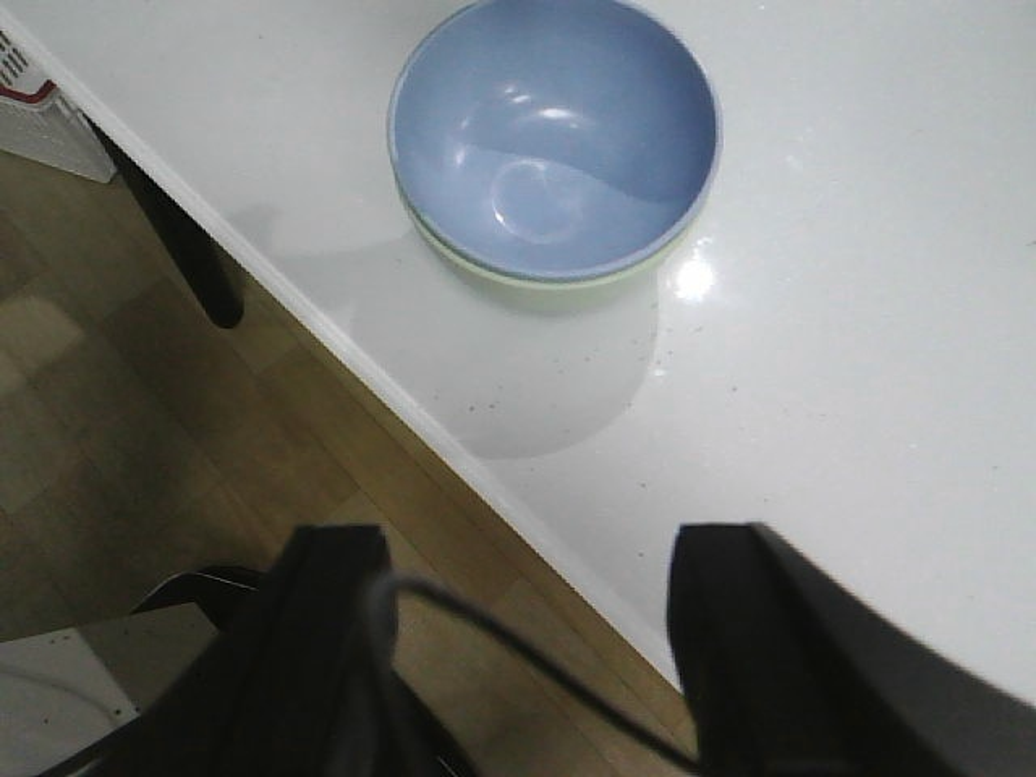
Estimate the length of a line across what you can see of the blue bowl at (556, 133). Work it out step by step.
Actual size: about 13.1 cm
Edges: (389, 142), (716, 142)
Size in pixels = 716 - 389 = 327 px
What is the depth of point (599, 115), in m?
0.37
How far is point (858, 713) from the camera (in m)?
0.07
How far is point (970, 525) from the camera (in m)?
0.32
